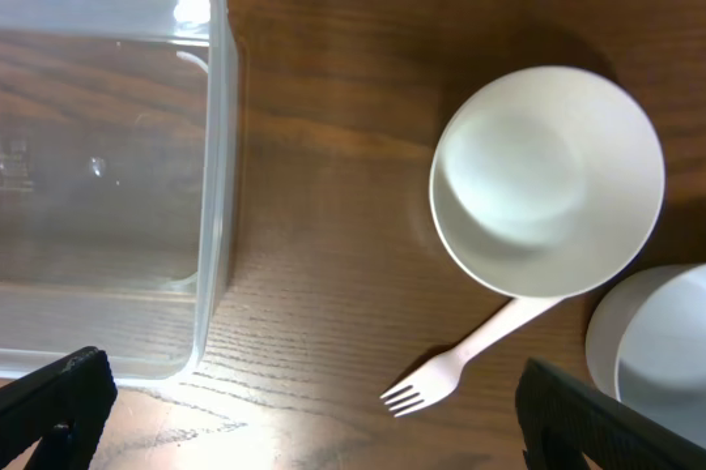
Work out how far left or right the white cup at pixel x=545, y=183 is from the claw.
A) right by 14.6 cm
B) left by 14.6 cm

A) right by 14.6 cm

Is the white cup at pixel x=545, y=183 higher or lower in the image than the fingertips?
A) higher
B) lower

A) higher

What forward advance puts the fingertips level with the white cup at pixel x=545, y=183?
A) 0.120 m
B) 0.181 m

B) 0.181 m

